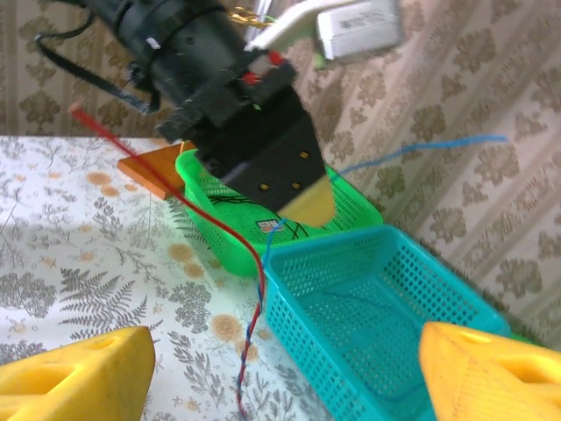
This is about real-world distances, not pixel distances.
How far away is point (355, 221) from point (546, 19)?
17.75 inches

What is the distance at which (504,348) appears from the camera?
74 mm

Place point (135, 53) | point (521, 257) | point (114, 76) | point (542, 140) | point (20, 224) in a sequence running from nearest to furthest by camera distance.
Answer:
point (135, 53)
point (20, 224)
point (542, 140)
point (521, 257)
point (114, 76)

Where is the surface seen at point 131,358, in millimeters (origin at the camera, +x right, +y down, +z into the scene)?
(-36, 36, 81)

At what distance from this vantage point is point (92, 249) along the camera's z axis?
1.563 feet

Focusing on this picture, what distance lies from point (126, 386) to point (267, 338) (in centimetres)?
41.5

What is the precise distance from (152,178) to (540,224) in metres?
0.667

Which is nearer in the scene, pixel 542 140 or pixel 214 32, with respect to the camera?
pixel 214 32

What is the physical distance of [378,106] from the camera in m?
0.705

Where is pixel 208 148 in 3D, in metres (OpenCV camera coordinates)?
(-0.037, -0.031, 0.171)

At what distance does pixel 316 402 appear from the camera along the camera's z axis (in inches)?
16.64

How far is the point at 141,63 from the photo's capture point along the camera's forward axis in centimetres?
17.3

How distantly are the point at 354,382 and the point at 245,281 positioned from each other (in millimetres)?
250

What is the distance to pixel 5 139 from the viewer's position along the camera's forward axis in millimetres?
590

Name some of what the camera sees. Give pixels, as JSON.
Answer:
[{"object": "twisted red-and-dark cable", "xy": [254, 316]}]

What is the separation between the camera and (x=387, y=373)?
49.6cm

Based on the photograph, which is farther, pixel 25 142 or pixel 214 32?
pixel 25 142

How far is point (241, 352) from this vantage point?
0.438 m
